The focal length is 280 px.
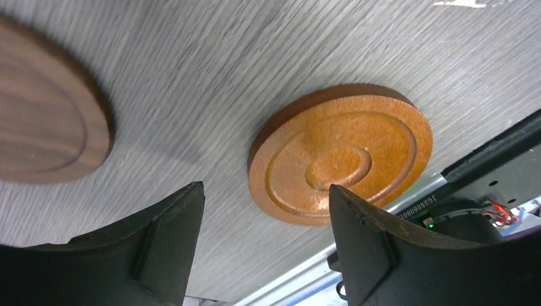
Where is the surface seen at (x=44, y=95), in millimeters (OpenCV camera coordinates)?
(-95, -25, 115)

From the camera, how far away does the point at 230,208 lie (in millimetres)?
195

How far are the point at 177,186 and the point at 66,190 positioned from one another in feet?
0.208

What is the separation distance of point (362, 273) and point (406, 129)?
0.088 meters

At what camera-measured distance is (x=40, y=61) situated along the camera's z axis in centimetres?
10.4

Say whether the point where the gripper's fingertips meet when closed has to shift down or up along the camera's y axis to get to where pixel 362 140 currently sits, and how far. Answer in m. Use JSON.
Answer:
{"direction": "up", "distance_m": 0.026}

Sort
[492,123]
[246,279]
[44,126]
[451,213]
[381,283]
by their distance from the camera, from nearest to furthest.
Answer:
[381,283]
[44,126]
[492,123]
[451,213]
[246,279]

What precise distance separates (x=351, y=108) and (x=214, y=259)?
0.597 ft

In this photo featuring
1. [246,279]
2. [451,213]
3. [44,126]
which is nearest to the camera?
[44,126]

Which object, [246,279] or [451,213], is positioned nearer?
[451,213]

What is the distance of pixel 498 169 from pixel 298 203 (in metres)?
0.141

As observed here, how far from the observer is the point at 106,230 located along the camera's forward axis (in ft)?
0.269

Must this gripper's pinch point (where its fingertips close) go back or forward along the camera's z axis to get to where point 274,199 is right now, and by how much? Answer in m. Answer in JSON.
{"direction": "forward", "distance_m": 0.028}

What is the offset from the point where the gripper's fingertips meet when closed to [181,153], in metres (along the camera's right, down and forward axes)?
(-0.047, -0.019, 0.004)

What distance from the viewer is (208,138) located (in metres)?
0.149

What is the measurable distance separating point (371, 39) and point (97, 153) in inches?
5.58

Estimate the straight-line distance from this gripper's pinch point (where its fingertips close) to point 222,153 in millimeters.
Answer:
32

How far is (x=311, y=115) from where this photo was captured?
0.134 m

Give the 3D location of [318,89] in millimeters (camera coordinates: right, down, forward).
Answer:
(23, -32, 136)

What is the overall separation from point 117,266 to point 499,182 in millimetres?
244

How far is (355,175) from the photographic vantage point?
176 mm

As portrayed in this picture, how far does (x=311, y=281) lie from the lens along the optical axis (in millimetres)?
303

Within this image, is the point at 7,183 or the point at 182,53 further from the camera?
the point at 7,183

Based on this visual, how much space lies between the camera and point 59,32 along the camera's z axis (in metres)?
0.104

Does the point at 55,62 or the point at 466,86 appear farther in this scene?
the point at 466,86

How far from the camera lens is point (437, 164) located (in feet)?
0.617

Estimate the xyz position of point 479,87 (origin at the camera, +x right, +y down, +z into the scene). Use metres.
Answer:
(0.112, -0.036, 0.146)
